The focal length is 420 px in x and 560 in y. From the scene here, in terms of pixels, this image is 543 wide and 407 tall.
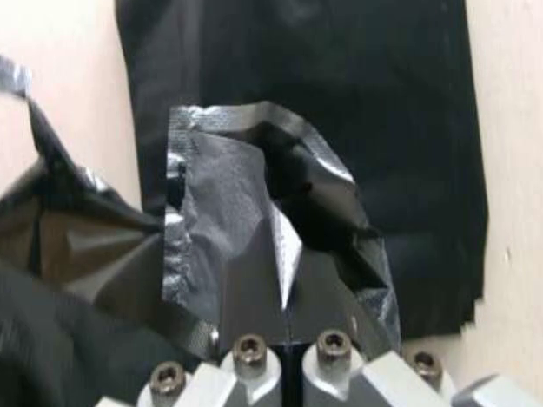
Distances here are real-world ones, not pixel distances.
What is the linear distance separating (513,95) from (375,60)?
0.131m

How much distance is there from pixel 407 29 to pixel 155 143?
0.820 feet

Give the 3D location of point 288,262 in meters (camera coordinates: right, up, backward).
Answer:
(0.005, -0.013, -0.128)

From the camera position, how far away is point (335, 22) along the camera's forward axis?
0.372 m

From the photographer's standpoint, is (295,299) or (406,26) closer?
(295,299)

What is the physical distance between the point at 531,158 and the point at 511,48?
79 mm

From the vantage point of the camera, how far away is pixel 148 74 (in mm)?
424

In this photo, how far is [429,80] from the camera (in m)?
0.371

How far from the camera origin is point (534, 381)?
45.5cm

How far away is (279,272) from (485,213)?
0.337m

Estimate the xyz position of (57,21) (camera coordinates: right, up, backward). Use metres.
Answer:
(-0.257, 0.165, -0.490)

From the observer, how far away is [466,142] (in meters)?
0.379

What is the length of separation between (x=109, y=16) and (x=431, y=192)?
1.215ft

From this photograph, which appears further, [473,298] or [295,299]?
[473,298]

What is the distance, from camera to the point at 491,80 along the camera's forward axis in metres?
0.397

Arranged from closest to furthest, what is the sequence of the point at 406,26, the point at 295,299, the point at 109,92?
the point at 295,299 < the point at 406,26 < the point at 109,92

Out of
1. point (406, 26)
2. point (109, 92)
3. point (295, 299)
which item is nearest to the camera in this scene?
point (295, 299)

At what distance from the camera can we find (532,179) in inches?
16.11

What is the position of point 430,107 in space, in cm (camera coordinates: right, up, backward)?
(13.7, 6.2, -37.5)

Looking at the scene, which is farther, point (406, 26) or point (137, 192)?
point (137, 192)

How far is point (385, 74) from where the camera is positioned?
14.73 inches

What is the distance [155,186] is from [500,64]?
1.104ft

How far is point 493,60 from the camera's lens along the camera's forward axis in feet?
1.288
